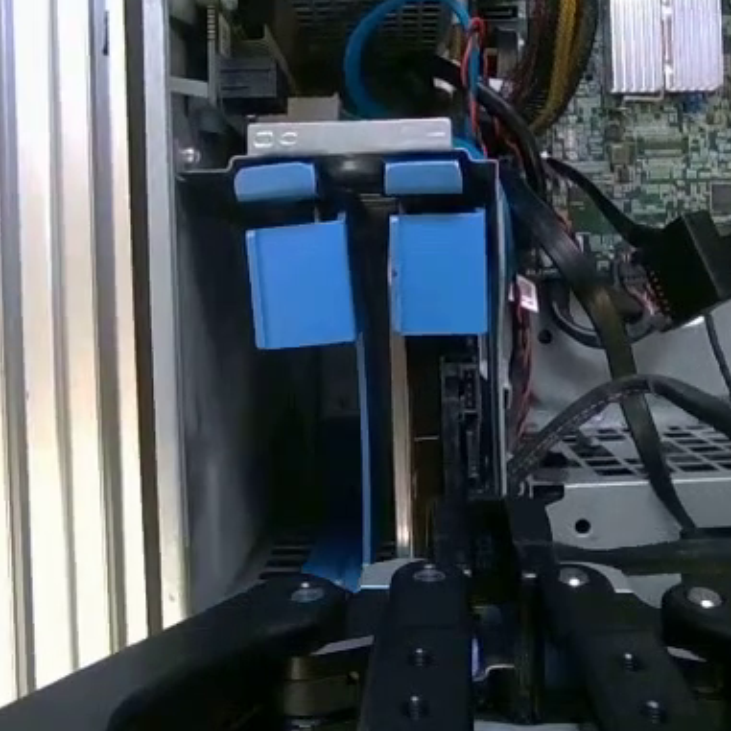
One statement says the connector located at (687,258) is right of the image centre; another says it is left. Which should be rejected, the second or the first?
The second.
Compared with the spot now at the image centre, does the connector slip out of the picture later or earlier when the camera turns right?
Later.
